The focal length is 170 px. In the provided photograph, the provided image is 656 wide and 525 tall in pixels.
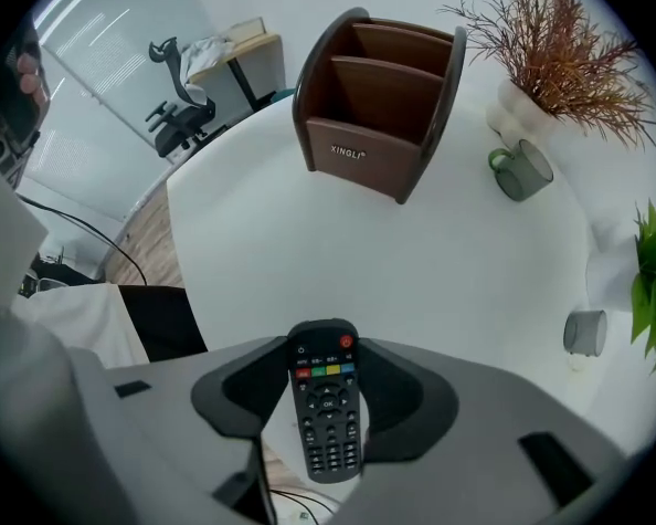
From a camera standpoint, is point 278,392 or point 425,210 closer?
point 278,392

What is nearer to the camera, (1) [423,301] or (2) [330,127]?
(2) [330,127]

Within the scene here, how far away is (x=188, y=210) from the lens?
0.175 metres

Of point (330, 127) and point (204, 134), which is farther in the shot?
point (204, 134)

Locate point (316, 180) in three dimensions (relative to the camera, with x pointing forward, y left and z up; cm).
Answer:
(16.0, 1.1, 8.3)

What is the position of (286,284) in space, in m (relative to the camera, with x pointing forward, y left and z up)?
(0.142, 0.036, -0.019)

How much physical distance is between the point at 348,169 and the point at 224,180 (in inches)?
6.06

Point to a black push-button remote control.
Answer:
(327,413)

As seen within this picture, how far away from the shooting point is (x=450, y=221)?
0.138 m

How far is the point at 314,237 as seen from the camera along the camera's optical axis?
0.148m

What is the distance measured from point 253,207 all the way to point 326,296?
0.119 meters

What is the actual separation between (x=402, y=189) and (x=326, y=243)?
0.261ft

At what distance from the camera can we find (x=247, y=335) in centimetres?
13.7

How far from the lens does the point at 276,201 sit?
16.0cm

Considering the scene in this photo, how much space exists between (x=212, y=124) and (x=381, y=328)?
2176 millimetres

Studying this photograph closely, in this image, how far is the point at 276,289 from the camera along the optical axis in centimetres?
14.3

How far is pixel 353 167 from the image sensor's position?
0.434 ft

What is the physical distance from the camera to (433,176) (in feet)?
0.486
